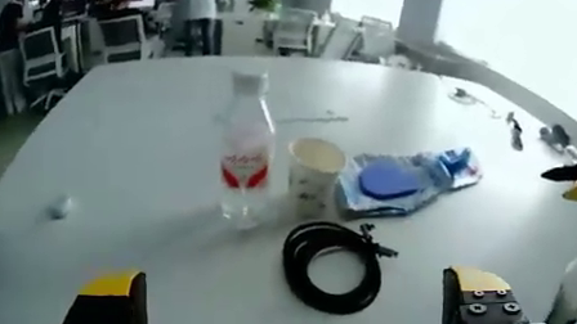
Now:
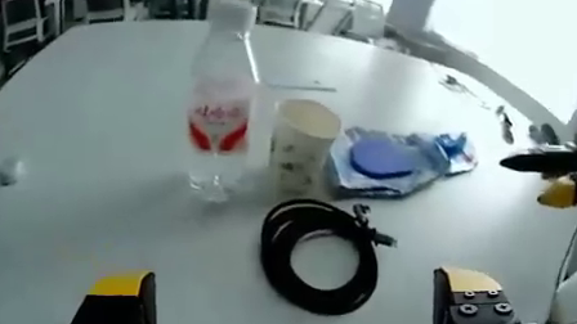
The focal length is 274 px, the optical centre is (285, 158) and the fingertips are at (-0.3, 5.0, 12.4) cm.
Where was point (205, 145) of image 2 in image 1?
[234, 184]
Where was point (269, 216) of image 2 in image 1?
[289, 238]
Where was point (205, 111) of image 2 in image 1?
[234, 158]
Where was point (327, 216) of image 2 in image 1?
[338, 235]
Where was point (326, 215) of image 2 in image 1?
[337, 234]
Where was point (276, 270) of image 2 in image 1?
[297, 281]
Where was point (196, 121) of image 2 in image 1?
[227, 166]
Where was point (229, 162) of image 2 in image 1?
[255, 196]
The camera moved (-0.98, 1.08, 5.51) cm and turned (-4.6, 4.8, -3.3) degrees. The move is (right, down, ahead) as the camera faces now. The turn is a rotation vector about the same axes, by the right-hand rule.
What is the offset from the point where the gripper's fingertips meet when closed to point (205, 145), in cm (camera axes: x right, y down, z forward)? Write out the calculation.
In image 1: (234, 184)
Lens distortion: small
Corrected for the turn = (234, 184) rotated by (4.6, -4.8, 3.3) degrees = (209, 159)
Parallax in y = 159 - 145 = 14 px
Pixels from centre = 159 - 158 = 1 px
Depth = (focal length · move down - pixels from centre · move ahead) / parallax = (274 · 1.08 - 1 · 5.51) / 14 = (295.92 - 5.51) / 14 = 290.41 / 14 = 20.7 cm
Right of the camera ≈ -6.2 cm
Down from the camera ≈ -1.0 cm
Offset = (right, down, depth) - fingertips = (-6.2, -1.0, 20.7) - (-0.3, 5.0, 12.4) = (-5.9, -6.0, 8.3) cm
Is that point where the fingertips would close? no
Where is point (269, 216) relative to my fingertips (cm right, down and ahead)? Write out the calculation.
In image 1: (289, 238)
Lens distortion: small
Corrected for the turn = (289, 238) rotated by (4.6, -4.8, 3.3) degrees = (262, 214)
Parallax in x = 262 - 269 = -7 px, too small to triangulate
Depth ≈ 23.3 cm
Right of the camera ≈ -1.3 cm
Down from the camera ≈ 5.1 cm
Offset = (right, down, depth) - fingertips = (-1.3, 5.1, 23.3) - (-0.3, 5.0, 12.4) = (-1.0, 0.1, 10.9) cm
Is that point where the fingertips would close? no
